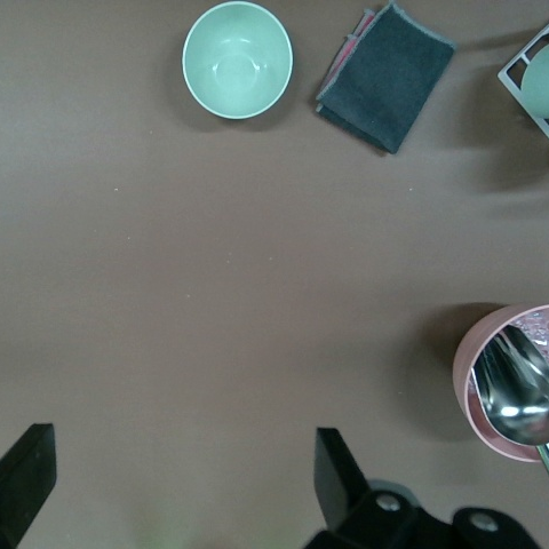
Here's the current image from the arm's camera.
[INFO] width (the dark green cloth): 5.7 in
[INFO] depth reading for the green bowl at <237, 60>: 20.5 in
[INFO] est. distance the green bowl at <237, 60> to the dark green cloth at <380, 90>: 6.8 in
